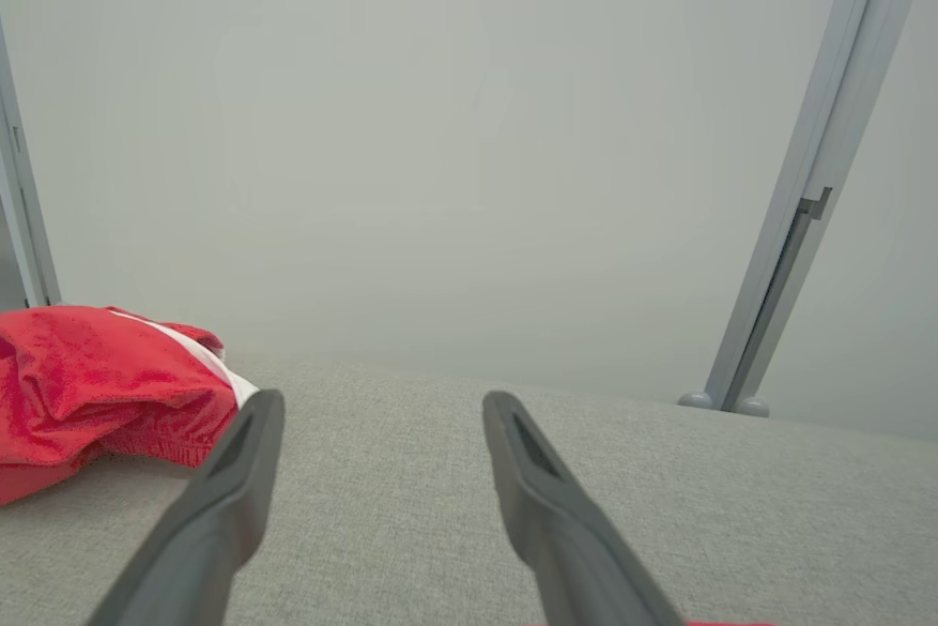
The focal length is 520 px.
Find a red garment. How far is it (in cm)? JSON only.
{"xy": [83, 386], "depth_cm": 24.8}
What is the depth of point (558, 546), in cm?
7.2
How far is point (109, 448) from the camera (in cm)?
28.7
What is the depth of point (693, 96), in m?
0.533
